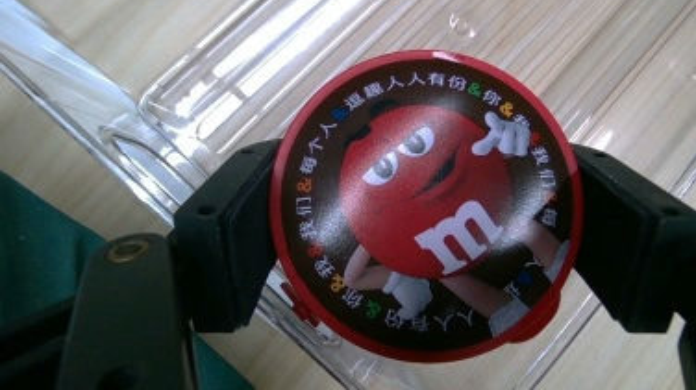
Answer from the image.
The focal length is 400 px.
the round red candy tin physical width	57 millimetres
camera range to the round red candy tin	71 millimetres
